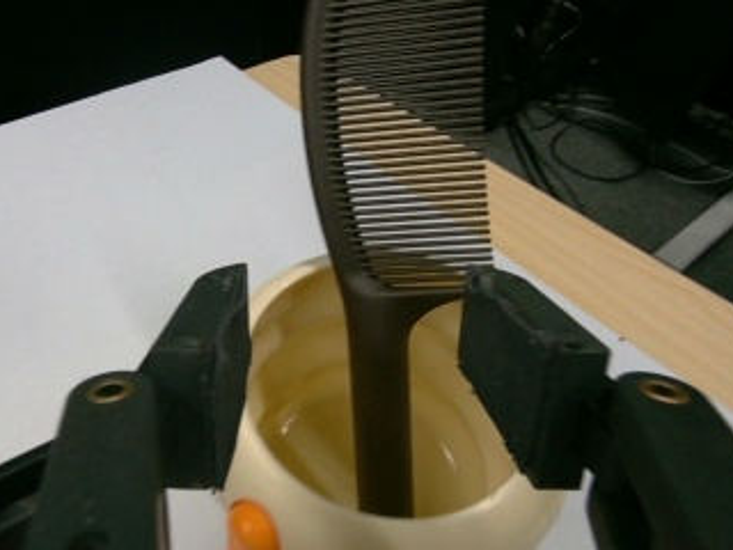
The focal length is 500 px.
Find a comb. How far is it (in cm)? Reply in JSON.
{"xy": [392, 51], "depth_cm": 10.4}
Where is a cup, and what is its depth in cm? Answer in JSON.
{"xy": [479, 507], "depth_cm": 11.0}
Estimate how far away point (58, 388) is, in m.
0.235
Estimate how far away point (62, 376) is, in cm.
23.9
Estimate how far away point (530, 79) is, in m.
1.600
